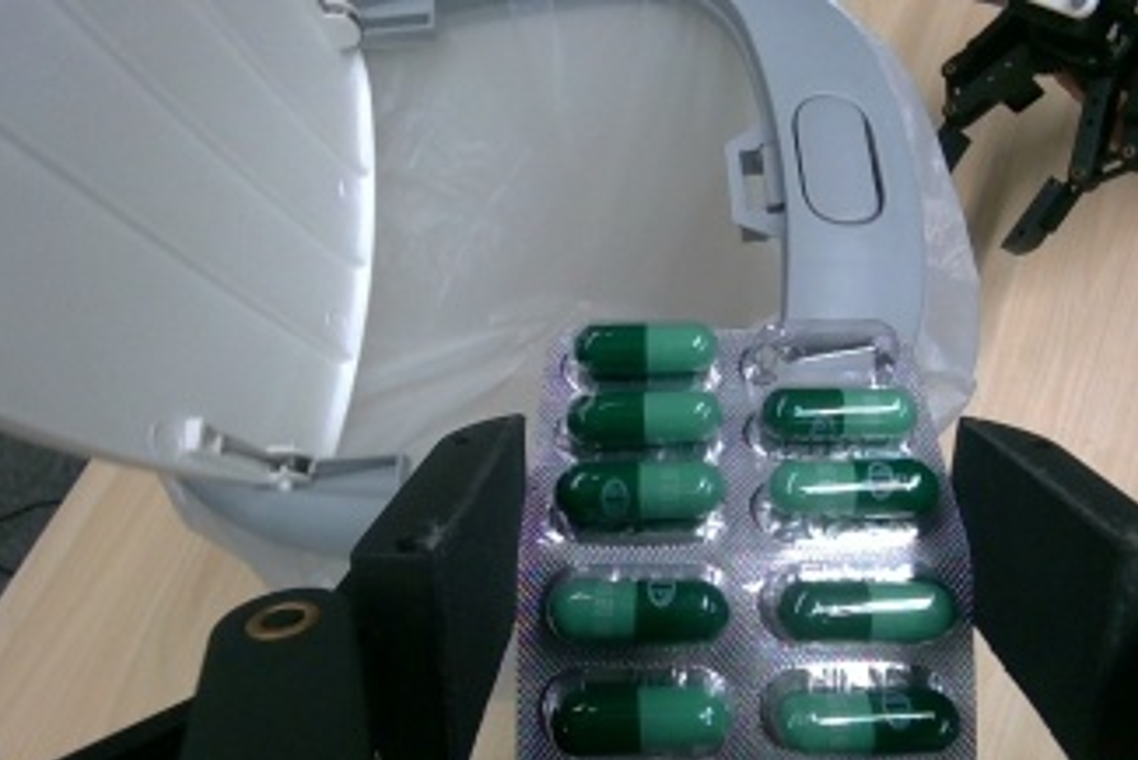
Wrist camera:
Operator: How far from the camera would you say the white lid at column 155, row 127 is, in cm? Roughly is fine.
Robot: 16 centimetres
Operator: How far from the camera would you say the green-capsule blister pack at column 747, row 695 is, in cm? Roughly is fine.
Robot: 8 centimetres
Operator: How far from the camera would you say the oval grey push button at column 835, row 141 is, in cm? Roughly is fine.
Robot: 20 centimetres
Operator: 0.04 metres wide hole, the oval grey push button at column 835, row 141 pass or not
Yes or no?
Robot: Yes
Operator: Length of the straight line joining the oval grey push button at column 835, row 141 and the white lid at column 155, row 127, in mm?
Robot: 159 millimetres
